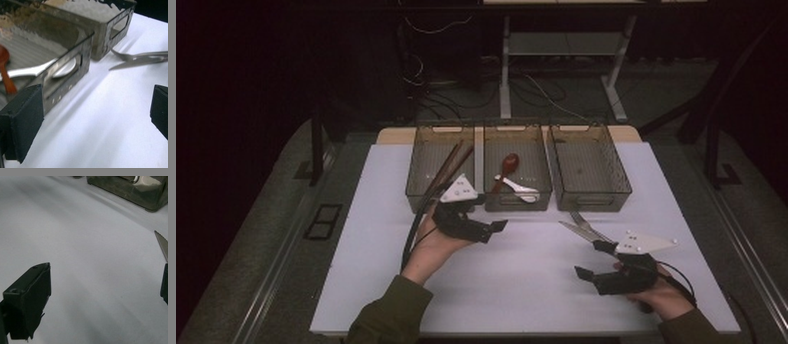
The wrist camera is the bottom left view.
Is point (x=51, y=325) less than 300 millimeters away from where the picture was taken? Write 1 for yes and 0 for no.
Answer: 1
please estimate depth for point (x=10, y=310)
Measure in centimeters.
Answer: It's about 6.1 centimeters away.
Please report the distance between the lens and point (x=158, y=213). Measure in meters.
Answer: 0.204 meters, roughly.
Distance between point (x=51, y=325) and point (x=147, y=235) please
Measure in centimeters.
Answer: I'd say 14.3 centimeters.
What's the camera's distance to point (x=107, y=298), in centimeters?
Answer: That's 13.6 centimeters.
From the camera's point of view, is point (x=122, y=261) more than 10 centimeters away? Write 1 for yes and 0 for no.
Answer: 1
